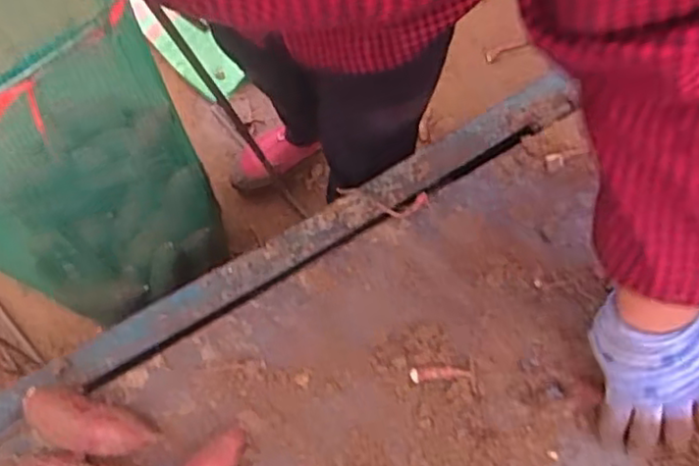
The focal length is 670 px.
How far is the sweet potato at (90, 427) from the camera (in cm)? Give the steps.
Edge pixels: (23, 398), (156, 441)
Real size: about 12.3 cm
Size in pixels = sqrt((156 - 23)^2 + (441 - 398)^2) = 140 px
Depth = focal length * real size / size in pixels = 670 * 12.3 / 140 = 58.9 cm
